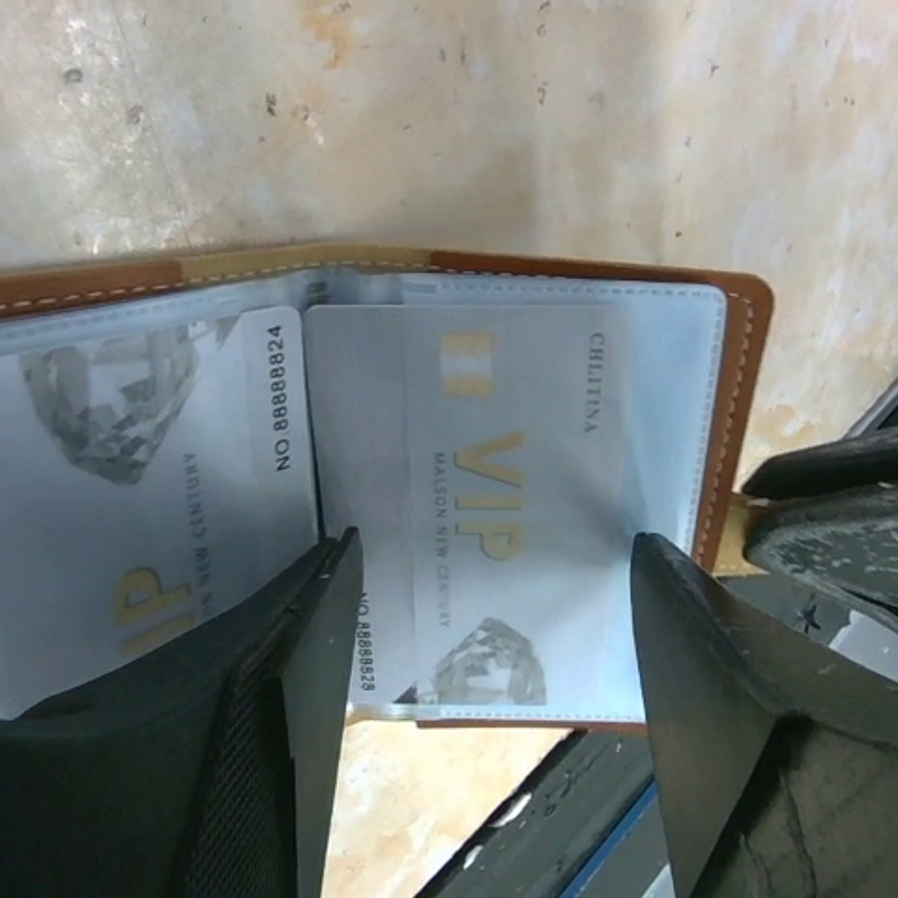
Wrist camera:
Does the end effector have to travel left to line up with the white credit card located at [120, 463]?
Yes.
